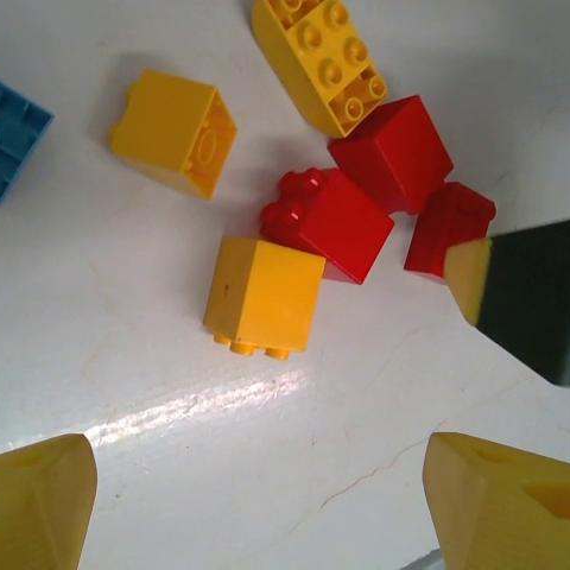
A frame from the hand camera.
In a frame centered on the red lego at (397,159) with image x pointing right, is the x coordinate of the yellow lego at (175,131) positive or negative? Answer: Negative
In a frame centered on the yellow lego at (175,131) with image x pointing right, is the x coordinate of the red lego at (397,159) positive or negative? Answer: Positive
